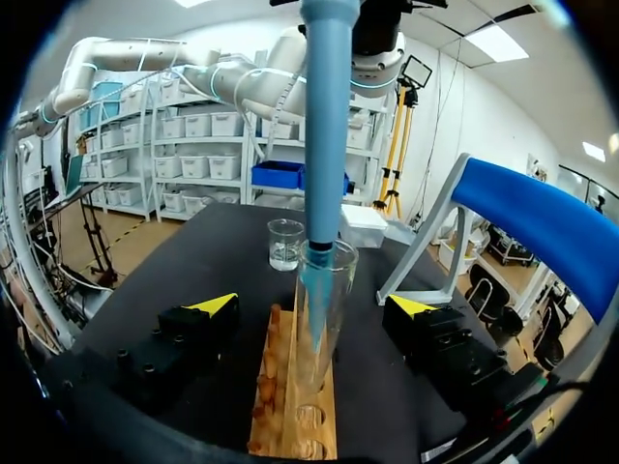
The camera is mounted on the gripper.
From where the picture was taken, the point at (416, 134) is about 203.2 cm away.
The 3D distance between the rack near (291, 400) and the point at (378, 359) comes to 16.4 cm.
Of the point at (283, 364) and the rack near (291, 400), the camera is closer to the rack near (291, 400).
Along the camera's viewing axis, the point at (292, 262) is 37.7 cm out.
The distance between the lens and the point at (430, 69) is 108.1 cm.
Relative to the camera, the point at (302, 130) sits at a depth of 153.1 cm.
Measured from the camera, the point at (252, 172) is 168.5 cm away.
The camera sees the point at (378, 359) at a depth of 22.1 cm.
